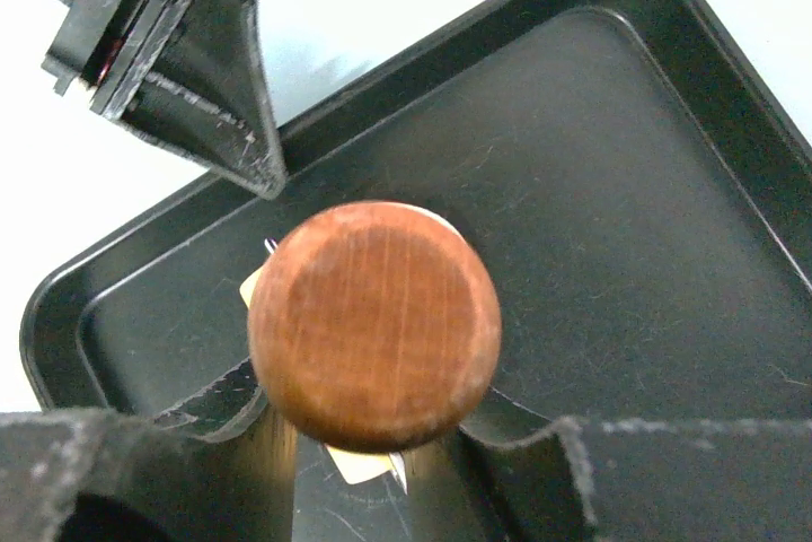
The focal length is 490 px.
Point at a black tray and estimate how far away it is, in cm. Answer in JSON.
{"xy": [575, 123], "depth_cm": 22.3}
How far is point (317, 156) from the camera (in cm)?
23.8
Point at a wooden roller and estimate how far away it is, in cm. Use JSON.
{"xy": [377, 315], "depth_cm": 7.1}
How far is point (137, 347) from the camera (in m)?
0.250
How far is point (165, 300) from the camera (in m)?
0.249
